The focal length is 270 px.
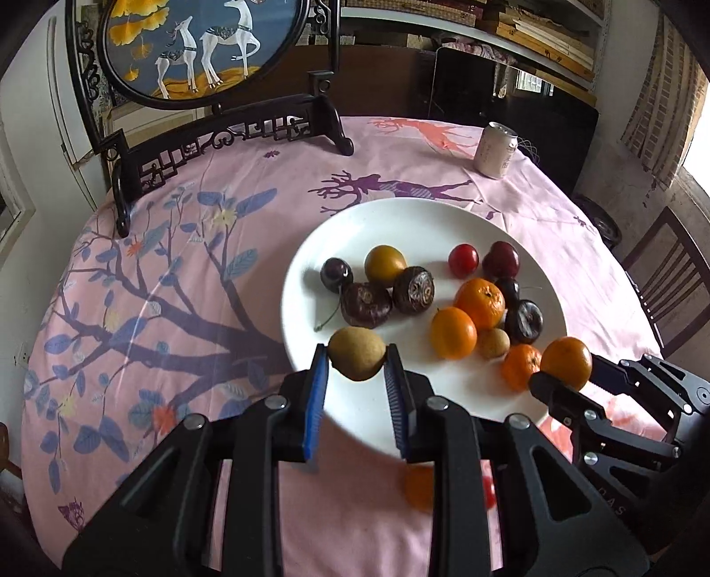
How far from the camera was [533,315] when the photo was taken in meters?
0.20

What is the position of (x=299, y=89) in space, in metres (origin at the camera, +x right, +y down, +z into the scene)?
(-0.215, -0.746, 0.853)

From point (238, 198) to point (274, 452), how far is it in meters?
0.32

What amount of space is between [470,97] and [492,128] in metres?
2.46

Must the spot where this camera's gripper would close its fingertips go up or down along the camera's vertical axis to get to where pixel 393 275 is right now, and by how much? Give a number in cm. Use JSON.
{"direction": "up", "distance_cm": 4.0}

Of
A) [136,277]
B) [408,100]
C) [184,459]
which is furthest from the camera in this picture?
[408,100]

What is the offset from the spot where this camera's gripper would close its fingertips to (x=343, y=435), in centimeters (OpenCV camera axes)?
(-0.8, 7.5, 4.2)

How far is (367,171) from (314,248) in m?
0.20

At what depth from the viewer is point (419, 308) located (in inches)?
8.29

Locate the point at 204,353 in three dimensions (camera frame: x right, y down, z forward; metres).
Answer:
(-0.127, 0.061, 0.199)

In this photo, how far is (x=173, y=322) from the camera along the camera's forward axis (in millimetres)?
214

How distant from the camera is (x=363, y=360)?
110 millimetres

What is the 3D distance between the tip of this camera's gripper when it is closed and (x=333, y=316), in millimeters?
90

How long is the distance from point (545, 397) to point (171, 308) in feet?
1.02

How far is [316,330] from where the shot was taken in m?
0.21

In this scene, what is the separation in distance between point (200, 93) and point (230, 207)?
0.620ft

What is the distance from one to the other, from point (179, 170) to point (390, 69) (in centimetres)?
88.4

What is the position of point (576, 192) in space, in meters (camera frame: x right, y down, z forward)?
(1.228, -0.492, 1.081)

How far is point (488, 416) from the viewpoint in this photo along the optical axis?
0.17 meters

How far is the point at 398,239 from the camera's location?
0.28 m

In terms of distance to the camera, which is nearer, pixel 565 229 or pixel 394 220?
pixel 394 220

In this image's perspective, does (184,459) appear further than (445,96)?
No

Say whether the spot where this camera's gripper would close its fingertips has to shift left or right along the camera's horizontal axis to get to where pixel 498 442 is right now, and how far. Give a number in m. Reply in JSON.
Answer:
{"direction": "right", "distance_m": 0.044}

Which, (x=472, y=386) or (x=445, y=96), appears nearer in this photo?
(x=472, y=386)

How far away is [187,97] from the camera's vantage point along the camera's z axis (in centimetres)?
26.4

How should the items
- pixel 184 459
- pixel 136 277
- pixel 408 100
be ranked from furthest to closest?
1. pixel 408 100
2. pixel 136 277
3. pixel 184 459

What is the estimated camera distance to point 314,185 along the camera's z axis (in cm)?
34.3
